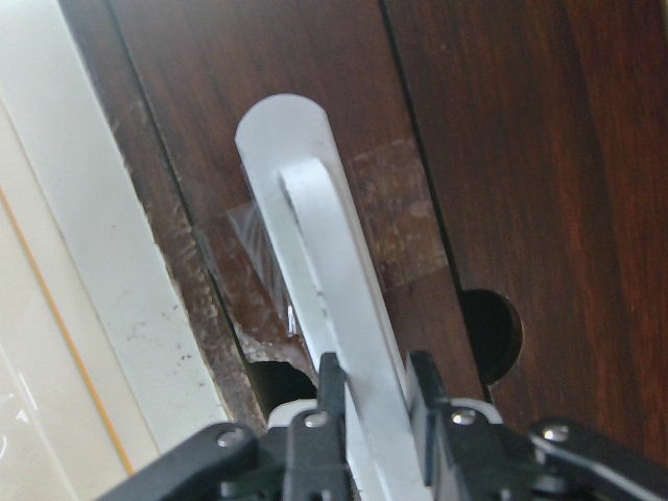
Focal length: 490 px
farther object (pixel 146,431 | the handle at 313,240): pixel 146,431
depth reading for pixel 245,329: 16.5 cm
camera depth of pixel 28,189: 15.3 cm
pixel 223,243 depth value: 15.9 cm
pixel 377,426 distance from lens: 14.5 cm
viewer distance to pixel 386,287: 17.0 cm
